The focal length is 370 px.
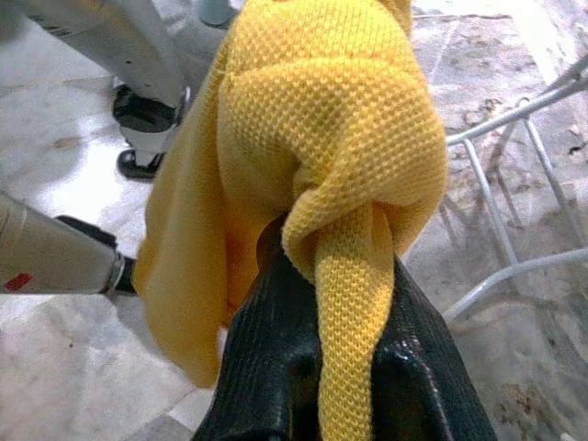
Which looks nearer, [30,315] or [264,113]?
[264,113]

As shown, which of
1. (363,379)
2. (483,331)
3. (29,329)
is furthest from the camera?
(483,331)

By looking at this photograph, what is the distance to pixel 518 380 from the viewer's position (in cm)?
92.8

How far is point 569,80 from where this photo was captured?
730 millimetres

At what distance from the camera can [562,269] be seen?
1.029 meters

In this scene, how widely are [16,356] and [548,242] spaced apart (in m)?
1.279

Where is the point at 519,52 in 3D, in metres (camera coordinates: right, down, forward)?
(0.716, -0.523, 1.183)

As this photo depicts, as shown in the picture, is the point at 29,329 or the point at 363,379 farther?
the point at 29,329

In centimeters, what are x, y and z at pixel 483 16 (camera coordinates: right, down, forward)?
(60.3, -64.0, 118.3)

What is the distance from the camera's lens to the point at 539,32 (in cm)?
122.7

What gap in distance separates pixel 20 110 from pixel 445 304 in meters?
1.068

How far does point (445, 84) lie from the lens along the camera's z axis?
1076mm

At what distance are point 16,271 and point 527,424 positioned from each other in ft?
3.589

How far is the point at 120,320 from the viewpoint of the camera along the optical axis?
2.461 ft

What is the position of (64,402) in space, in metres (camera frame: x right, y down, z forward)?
(-0.426, 0.345, 0.704)

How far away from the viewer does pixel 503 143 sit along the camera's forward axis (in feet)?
3.533

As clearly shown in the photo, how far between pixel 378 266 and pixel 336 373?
1.7 centimetres

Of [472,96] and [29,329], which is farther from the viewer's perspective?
[472,96]

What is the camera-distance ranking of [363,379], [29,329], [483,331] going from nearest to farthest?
[363,379], [29,329], [483,331]

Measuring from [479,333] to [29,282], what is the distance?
3.073ft

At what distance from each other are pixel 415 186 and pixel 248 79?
3.3 centimetres

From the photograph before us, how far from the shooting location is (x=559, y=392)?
3.111 feet

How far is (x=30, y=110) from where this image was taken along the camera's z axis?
2.690 feet
